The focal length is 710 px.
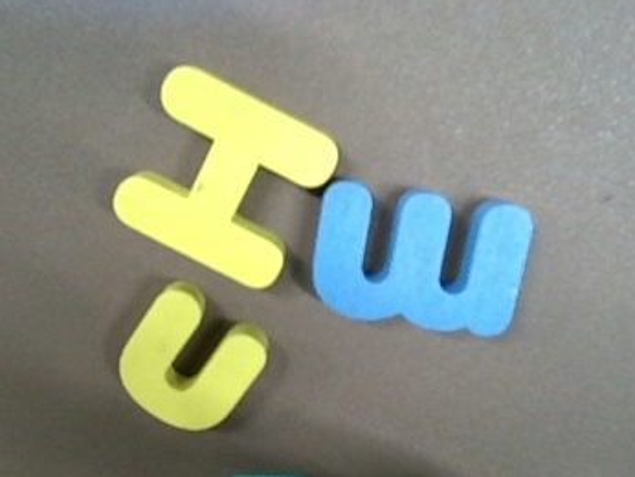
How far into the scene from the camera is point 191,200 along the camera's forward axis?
122 mm

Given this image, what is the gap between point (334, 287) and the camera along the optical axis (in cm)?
12.5

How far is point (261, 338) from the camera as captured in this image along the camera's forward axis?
13.2 centimetres

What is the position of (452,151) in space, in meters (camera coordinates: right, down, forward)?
(0.023, -0.015, 0.129)

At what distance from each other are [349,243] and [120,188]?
0.041m

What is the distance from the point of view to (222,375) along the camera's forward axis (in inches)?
5.05

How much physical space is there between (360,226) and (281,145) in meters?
0.019

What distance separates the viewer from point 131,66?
0.413ft

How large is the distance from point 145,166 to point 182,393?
42 mm

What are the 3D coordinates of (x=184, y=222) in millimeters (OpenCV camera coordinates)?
(-23, -3, 123)

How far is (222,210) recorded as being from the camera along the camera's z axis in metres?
0.123

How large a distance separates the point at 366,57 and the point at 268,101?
0.060ft

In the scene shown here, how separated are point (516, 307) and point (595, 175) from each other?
0.027m

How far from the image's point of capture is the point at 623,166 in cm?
12.9

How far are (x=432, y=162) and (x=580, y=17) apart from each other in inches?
1.31

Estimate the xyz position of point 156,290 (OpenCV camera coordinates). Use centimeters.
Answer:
(-3.1, 1.0, 13.4)

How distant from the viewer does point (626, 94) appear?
0.417 ft

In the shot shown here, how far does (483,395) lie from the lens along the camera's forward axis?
0.137 meters
